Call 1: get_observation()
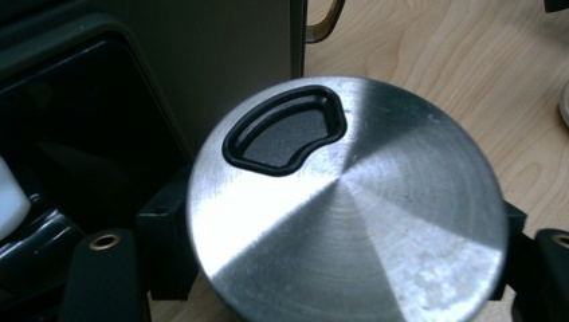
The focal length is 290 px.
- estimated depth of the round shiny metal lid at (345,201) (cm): 6.9
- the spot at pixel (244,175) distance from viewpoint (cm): 7.4
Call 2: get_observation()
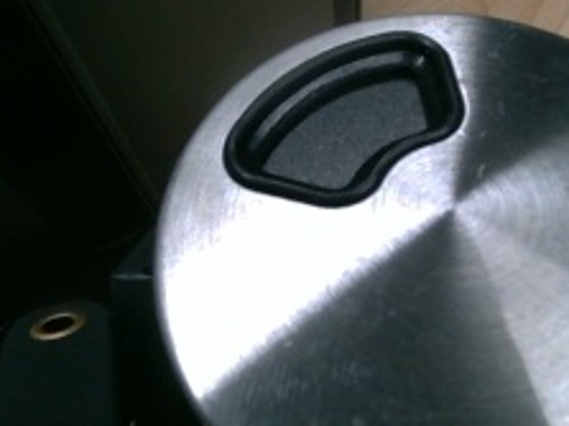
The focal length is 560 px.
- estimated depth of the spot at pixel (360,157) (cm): 7.7
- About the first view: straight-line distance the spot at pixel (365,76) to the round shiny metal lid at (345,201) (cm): 17.5
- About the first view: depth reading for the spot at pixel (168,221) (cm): 7.2
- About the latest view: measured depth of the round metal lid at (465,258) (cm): 6.8
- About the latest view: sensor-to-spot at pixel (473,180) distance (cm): 7.2
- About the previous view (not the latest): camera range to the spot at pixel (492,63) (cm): 22.4
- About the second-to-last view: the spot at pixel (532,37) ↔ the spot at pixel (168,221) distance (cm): 31.1
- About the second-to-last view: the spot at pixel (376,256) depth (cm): 6.2
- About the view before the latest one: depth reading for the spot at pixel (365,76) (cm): 22.0
